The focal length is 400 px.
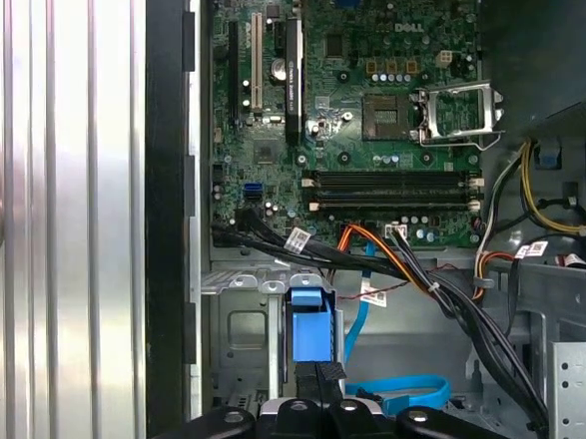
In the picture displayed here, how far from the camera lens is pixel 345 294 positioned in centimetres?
36.9

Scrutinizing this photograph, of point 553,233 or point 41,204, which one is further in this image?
point 41,204

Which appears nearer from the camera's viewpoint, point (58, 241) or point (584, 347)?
point (584, 347)

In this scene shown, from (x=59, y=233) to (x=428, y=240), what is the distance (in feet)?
1.125

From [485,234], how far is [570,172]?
0.112 meters

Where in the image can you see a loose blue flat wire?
[398, 393]

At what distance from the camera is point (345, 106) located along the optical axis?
362mm

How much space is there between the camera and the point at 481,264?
33.8 centimetres

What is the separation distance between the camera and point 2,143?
1.216 ft

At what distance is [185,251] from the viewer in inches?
7.84

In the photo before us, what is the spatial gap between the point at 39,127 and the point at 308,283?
319 millimetres

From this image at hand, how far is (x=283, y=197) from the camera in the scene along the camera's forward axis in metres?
0.356

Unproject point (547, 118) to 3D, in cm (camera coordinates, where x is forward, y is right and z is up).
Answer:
(28.3, 18.2, 7.2)

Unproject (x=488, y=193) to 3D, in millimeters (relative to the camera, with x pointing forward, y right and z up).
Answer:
(368, 182, 25)

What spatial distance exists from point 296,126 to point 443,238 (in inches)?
6.79

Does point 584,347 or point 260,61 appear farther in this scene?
point 260,61

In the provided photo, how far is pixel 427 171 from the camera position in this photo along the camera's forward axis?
0.354 meters

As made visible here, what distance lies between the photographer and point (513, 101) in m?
0.322

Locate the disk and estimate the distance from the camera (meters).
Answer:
[305, 328], 0.214 meters
